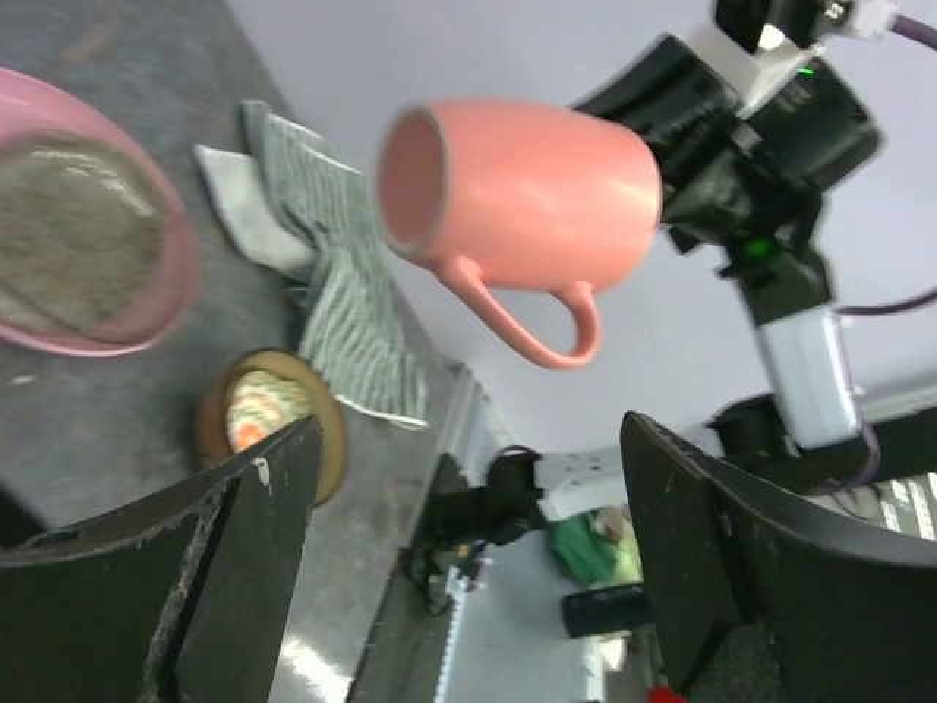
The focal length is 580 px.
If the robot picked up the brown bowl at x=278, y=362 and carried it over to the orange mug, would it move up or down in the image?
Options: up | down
up
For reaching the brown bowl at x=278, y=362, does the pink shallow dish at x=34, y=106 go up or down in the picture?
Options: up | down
down
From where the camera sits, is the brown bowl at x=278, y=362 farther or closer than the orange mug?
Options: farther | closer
farther
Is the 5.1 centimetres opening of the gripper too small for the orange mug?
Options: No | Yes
Yes
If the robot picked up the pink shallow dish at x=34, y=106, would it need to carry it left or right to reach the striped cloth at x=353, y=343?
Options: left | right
right
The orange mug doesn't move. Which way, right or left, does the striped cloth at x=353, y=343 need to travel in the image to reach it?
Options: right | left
right
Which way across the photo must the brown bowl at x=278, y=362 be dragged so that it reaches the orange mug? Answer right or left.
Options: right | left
right
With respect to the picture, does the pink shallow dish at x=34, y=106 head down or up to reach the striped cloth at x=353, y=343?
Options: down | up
down
